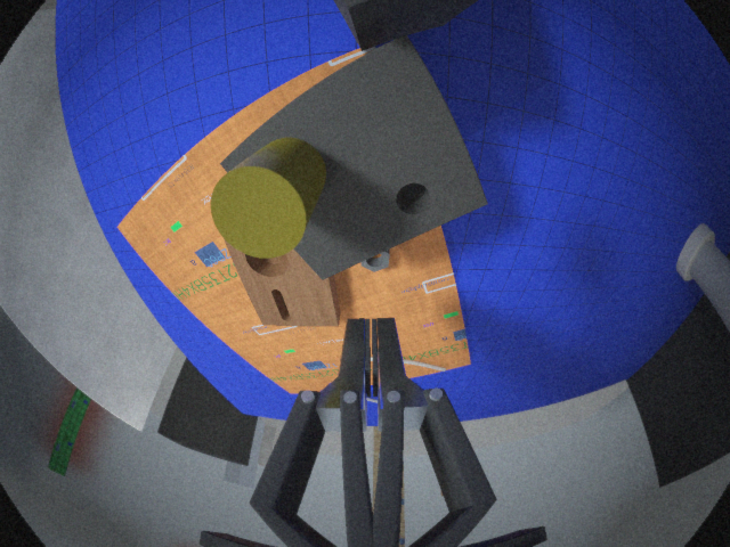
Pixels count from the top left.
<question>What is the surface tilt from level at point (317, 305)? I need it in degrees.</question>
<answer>approximately 0°</answer>
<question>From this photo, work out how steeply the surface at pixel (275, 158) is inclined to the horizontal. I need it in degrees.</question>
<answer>approximately 90°</answer>
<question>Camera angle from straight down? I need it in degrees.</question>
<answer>approximately 41°</answer>
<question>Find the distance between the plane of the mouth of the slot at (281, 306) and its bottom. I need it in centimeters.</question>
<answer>approximately 1.3 centimeters</answer>
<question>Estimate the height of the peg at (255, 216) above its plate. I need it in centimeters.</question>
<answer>approximately 3.2 centimeters</answer>
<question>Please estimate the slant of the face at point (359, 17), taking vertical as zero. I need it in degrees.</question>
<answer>approximately 0°</answer>
